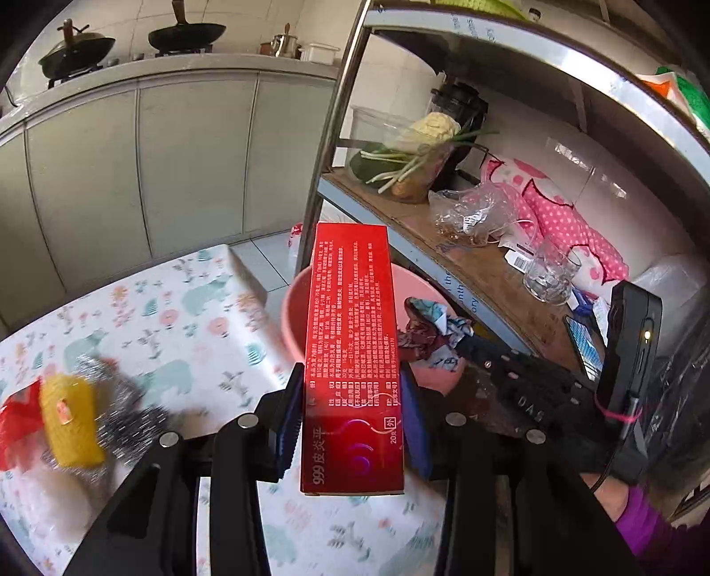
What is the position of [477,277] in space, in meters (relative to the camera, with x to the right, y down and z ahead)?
(0.185, -0.036, 0.377)

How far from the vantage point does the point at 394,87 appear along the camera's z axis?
0.710m

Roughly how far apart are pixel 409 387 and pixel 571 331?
16.34 inches

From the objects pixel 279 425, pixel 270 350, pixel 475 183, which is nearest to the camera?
pixel 279 425

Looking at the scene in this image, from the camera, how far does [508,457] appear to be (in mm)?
61

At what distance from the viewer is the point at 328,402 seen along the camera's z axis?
0.338 feet

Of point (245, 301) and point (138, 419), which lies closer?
point (138, 419)

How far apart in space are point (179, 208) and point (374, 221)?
0.721 meters

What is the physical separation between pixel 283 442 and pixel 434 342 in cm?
14.6

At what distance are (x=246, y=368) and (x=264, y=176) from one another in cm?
90.0

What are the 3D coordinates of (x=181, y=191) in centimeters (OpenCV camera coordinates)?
(-57.1, -36.5, 73.1)

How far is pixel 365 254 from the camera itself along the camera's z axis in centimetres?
14.0

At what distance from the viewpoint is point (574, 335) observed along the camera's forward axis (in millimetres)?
335

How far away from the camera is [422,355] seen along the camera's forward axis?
0.193 meters

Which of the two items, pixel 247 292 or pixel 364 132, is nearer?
pixel 247 292

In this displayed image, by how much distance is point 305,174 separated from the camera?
104.1cm

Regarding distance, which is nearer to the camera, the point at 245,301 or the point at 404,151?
the point at 245,301

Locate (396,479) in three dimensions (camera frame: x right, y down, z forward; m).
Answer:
(0.017, 0.068, 0.088)

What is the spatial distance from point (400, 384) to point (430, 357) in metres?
0.093

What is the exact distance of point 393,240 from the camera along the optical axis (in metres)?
0.466

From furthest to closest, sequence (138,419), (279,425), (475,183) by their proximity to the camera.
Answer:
(475,183), (138,419), (279,425)

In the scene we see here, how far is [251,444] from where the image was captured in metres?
0.067

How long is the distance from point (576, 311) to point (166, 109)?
3.705 feet
